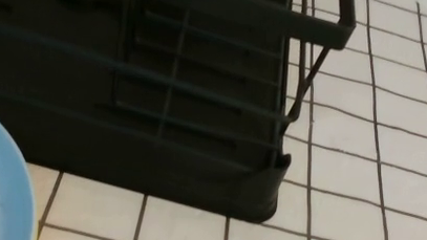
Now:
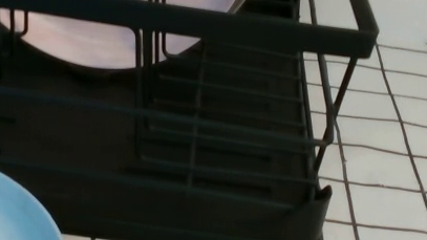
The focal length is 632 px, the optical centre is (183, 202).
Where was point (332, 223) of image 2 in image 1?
[288, 184]
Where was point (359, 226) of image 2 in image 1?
[313, 190]
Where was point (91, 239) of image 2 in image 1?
[60, 173]
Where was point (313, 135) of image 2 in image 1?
[287, 91]
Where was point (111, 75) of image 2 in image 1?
[98, 0]
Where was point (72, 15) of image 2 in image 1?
out of view
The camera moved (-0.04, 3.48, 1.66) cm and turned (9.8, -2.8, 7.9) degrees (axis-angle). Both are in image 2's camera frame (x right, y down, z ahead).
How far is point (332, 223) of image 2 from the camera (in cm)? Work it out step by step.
In image 1: (288, 184)
Lens distortion: small
With the camera's turn undone = (288, 184) rotated by (-9.8, 2.8, -7.9) degrees = (325, 276)
Disparity in y = 276 - 223 = 53 px
Pixels from centre = 276 - 202 = 74 px
Depth = (focal length * move down - pixels from centre * move ahead) / disparity = (632 * 3.48 - 74 * 1.66) / 53 = (2199.36 - 122.84) / 53 = 2076.52 / 53 = 39.2 cm
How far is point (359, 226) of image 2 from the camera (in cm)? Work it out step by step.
In image 1: (313, 190)
Lens distortion: small
With the camera's turn undone = (313, 190) rotated by (-9.8, 2.8, -7.9) degrees = (351, 279)
Disparity in y = 279 - 226 = 53 px
Pixels from centre = 279 - 202 = 77 px
Depth = (focal length * move down - pixels from centre * move ahead) / disparity = (632 * 3.48 - 77 * 1.66) / 53 = (2199.36 - 127.82) / 53 = 2071.54 / 53 = 39.1 cm
